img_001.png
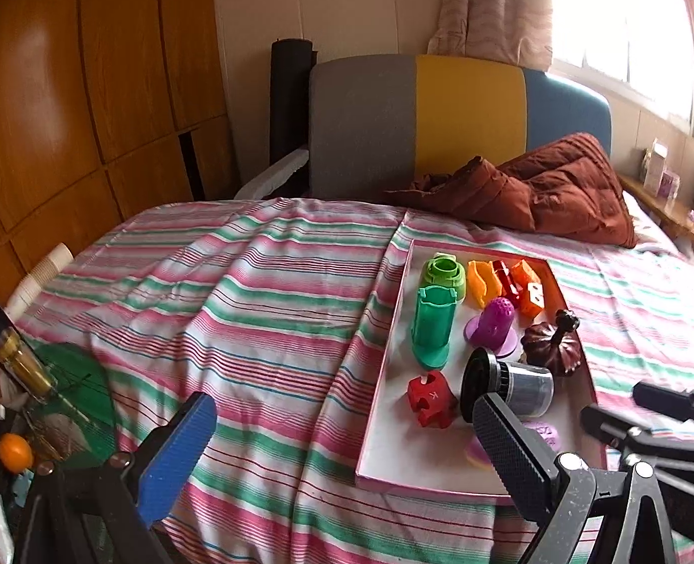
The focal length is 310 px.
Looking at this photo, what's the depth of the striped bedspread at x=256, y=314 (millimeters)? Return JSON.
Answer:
{"value_mm": 343}
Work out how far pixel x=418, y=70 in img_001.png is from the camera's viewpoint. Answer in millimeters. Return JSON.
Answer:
{"value_mm": 842}
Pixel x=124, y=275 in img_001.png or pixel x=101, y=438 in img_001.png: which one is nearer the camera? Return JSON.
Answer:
{"value": "pixel x=101, y=438 in img_001.png"}
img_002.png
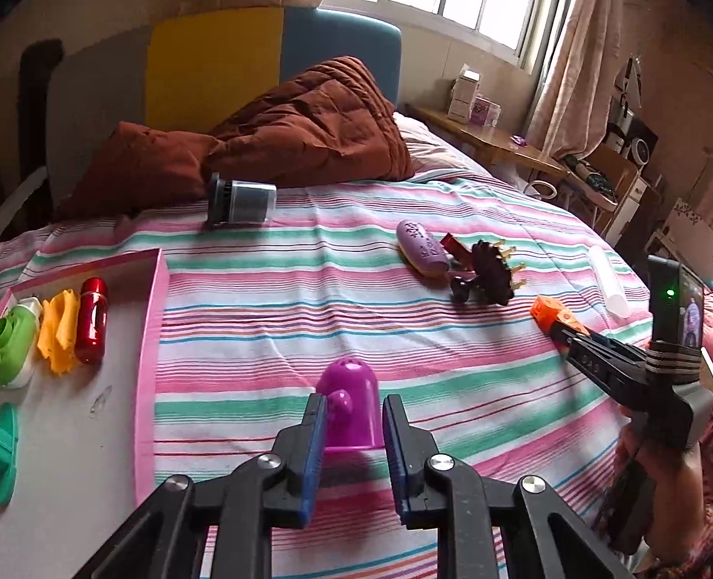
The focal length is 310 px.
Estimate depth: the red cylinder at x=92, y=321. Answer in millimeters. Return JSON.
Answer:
{"value_mm": 151}
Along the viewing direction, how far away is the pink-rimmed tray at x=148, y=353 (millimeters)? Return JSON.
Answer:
{"value_mm": 147}
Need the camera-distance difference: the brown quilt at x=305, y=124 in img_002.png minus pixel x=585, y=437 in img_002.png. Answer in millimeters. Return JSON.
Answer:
{"value_mm": 202}
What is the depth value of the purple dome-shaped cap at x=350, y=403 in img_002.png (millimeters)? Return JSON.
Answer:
{"value_mm": 125}
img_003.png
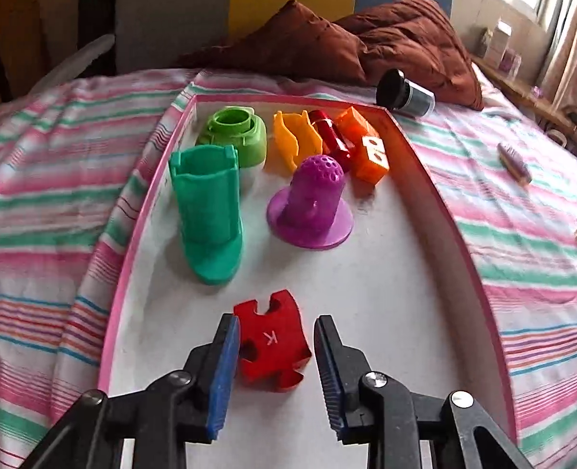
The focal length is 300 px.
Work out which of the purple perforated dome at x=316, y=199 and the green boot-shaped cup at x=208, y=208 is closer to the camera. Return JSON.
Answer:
{"value": "green boot-shaped cup"}
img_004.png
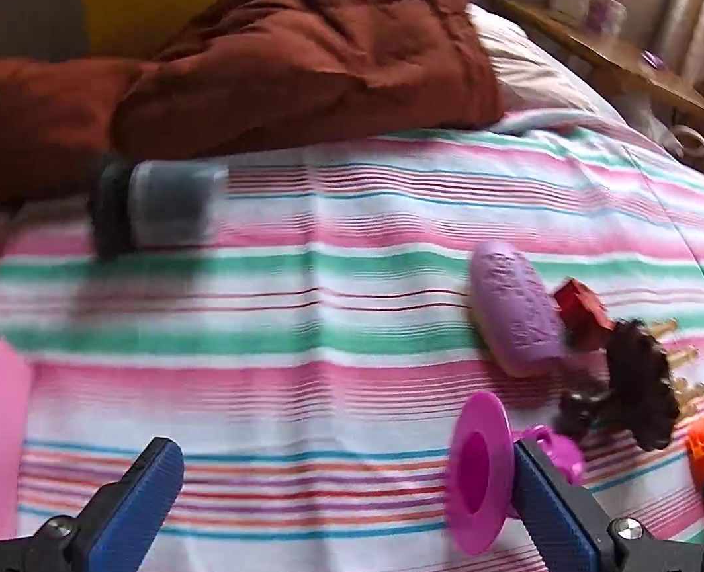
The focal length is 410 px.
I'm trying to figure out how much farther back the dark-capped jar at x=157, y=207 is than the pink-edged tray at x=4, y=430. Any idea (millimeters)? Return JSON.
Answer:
{"value_mm": 62}
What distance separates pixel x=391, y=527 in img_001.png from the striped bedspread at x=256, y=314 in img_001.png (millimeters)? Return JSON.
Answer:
{"value_mm": 262}
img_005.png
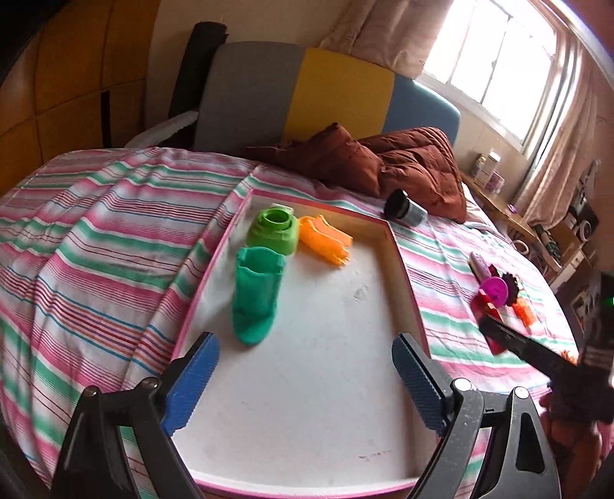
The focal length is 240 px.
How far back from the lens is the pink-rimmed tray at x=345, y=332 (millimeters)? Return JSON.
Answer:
{"value_mm": 203}
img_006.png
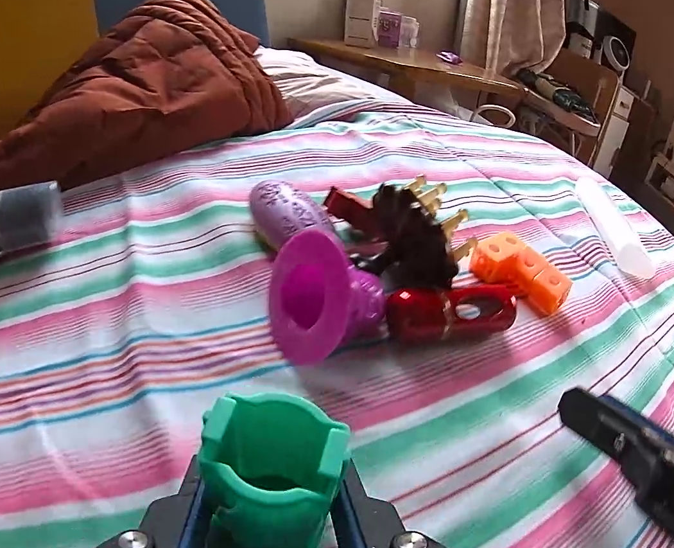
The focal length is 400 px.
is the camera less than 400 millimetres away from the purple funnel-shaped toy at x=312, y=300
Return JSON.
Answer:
{"value": true}
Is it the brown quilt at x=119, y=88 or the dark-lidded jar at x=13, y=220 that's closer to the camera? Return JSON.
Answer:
{"value": "dark-lidded jar"}
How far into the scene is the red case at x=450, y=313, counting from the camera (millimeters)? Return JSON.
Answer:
{"value_mm": 179}
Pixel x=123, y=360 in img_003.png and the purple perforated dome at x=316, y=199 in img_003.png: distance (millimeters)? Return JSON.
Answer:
{"value_mm": 133}
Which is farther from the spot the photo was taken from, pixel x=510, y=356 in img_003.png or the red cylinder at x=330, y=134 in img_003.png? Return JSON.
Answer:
{"value": "red cylinder at x=330, y=134 in img_003.png"}
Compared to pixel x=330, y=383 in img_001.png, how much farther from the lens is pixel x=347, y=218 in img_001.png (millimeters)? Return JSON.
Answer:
{"value_mm": 261}
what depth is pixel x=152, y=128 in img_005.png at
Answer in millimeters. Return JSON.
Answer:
{"value_mm": 549}
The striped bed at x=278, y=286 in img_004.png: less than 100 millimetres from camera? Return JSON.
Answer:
{"value": false}
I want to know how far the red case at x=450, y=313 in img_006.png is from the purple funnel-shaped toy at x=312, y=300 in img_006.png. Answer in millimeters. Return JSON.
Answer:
{"value_mm": 65}
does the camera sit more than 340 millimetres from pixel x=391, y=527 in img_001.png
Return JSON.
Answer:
{"value": false}
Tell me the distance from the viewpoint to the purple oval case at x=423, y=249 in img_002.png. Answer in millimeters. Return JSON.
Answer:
{"value_mm": 281}
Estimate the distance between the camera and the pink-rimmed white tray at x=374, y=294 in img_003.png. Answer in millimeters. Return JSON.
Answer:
{"value_mm": 164}
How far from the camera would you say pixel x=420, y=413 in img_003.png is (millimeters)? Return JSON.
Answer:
{"value_mm": 65}
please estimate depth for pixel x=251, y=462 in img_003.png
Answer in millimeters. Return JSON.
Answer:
{"value_mm": 101}
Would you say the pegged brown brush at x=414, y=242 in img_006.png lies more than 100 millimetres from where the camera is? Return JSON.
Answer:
{"value": true}
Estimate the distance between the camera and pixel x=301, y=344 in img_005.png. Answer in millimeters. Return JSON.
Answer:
{"value_mm": 186}
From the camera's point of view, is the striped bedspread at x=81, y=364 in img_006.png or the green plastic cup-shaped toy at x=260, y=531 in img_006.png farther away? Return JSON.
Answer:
{"value": "striped bedspread"}
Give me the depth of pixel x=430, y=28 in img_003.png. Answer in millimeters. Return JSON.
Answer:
{"value_mm": 449}
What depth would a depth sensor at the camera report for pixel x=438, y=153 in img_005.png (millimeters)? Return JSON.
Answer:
{"value_mm": 523}
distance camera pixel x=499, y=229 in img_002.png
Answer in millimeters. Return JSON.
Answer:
{"value_mm": 400}
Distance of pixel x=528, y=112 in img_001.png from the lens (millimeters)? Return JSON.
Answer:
{"value_mm": 786}
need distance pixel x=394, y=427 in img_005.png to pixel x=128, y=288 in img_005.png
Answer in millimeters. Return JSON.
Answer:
{"value_mm": 268}
